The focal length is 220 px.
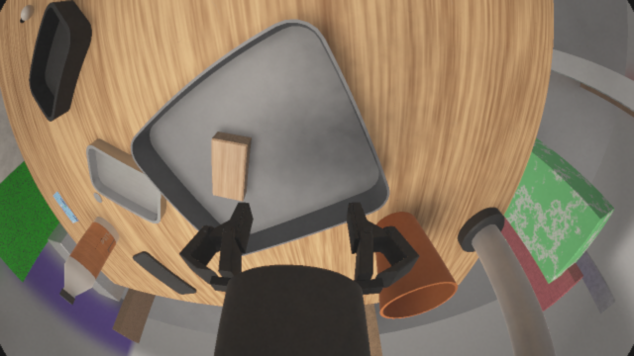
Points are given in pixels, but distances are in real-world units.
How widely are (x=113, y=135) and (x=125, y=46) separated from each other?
0.114 m

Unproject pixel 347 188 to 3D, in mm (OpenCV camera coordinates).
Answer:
(33, 11, 239)

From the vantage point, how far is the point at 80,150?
0.197 metres

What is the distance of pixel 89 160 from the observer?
0.622 feet

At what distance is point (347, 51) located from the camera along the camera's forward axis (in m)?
0.163

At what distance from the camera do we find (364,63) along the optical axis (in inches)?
6.64

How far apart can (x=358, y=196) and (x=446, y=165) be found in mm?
111

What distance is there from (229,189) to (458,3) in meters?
0.289

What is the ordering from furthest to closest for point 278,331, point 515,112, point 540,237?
point 540,237 > point 515,112 > point 278,331

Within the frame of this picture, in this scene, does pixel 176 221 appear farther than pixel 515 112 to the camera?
Yes

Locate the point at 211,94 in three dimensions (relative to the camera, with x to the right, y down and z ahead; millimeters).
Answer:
(-95, -76, 176)

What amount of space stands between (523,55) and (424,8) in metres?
0.141

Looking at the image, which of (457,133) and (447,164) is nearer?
(457,133)

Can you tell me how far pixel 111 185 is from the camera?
231 millimetres

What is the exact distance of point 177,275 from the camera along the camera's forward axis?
0.366m

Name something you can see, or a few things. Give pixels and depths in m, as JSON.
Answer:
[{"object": "block", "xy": [230, 165], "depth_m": 0.199}, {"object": "cup", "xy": [418, 276], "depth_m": 0.179}, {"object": "bottle", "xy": [88, 258], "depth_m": 0.214}, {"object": "phone", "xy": [162, 273], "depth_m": 0.352}, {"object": "card", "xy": [68, 210], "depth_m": 0.269}, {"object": "tray", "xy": [284, 130], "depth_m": 0.200}]

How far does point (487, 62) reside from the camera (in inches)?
6.21

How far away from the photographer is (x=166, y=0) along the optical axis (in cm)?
12.1
